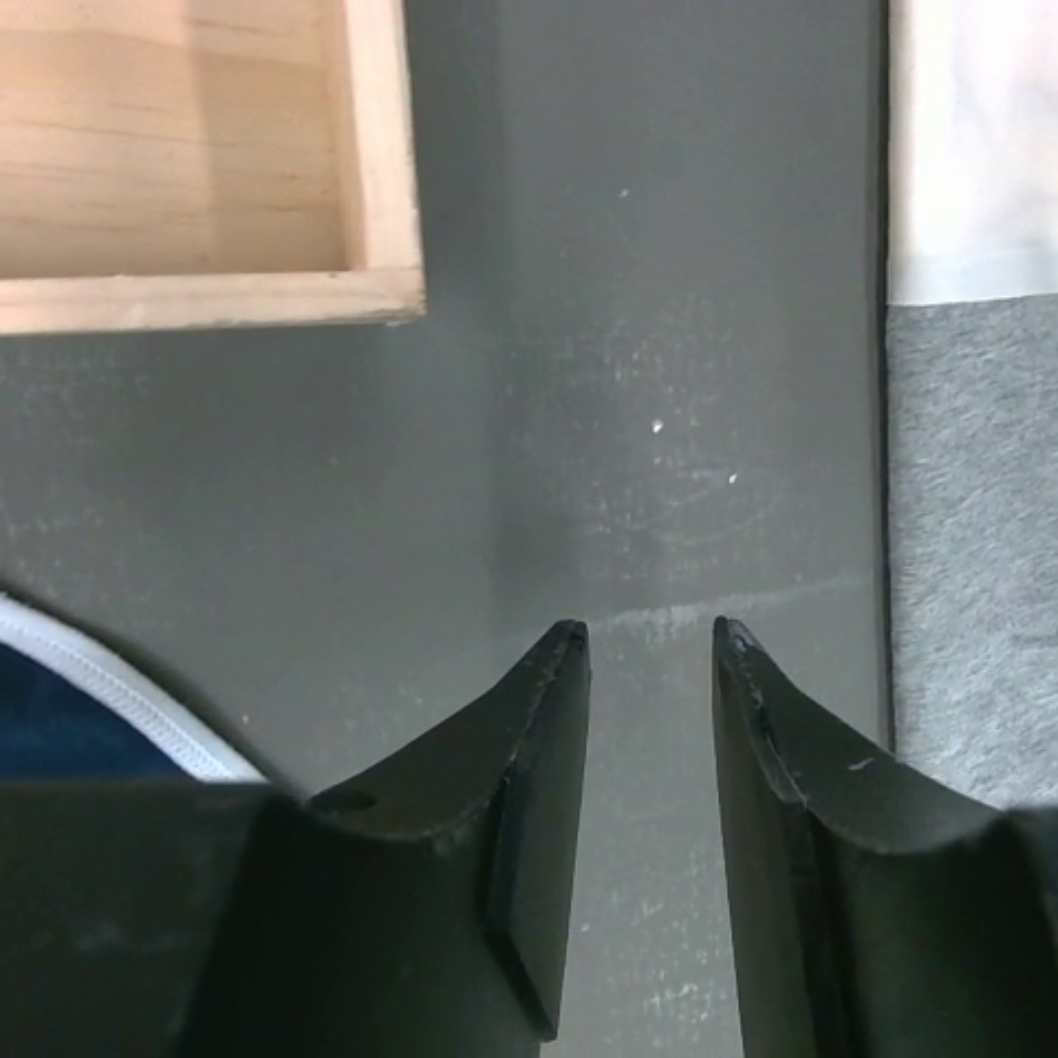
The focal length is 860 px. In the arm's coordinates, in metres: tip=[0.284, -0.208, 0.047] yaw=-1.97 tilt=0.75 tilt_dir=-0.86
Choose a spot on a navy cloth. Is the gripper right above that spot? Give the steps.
Navy cloth: at (5, 717)
Going straight down, the gripper lands at: (586, 591)
Error right in the picture: about -0.104 m
Error up in the picture: about -0.009 m
Picture right, in the arm's axes = (cos(yaw), sin(yaw)) = (cos(-1.97), sin(-1.97)) = (-0.389, -0.921)
Picture up, in the arm's axes = (-sin(yaw), cos(yaw)) = (0.921, -0.389)
Move = error right * picture right + error up * picture up = -0.104 * (-0.389, -0.921) + (-0.009) * (0.921, -0.389) = (0.032, 0.099) m
Goal = tip + move = (0.284, -0.208) + (0.032, 0.099) = (0.316, -0.109) m
Distance to move = sqrt(0.032^2 + 0.099^2) = 0.104 m
Lined up (within 0.02 m)? 0.104 >= 0.02, so no
